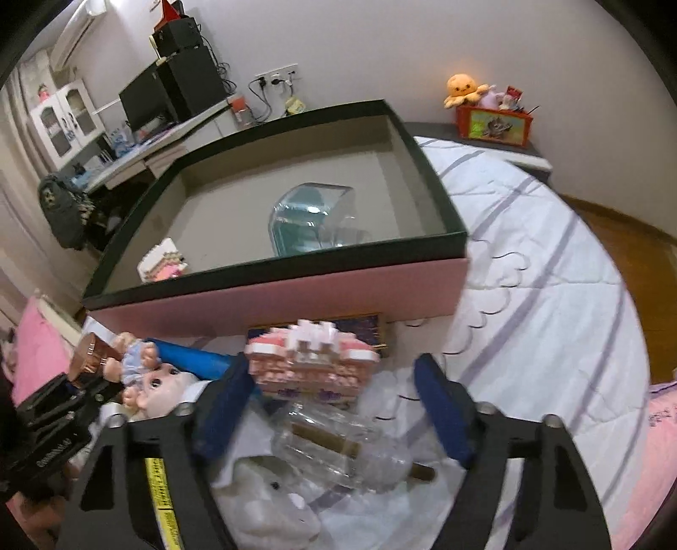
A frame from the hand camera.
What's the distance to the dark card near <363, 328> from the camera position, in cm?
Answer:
13.0 cm.
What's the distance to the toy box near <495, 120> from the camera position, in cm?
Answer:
74.0 cm.
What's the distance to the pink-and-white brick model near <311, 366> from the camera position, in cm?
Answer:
9.0 cm.
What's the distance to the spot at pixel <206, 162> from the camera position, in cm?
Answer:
28.1 cm.
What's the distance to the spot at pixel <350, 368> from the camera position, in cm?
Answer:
9.4 cm.
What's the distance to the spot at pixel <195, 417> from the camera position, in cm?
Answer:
6.7 cm.
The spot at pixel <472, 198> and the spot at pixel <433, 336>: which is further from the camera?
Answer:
The spot at pixel <472, 198>.
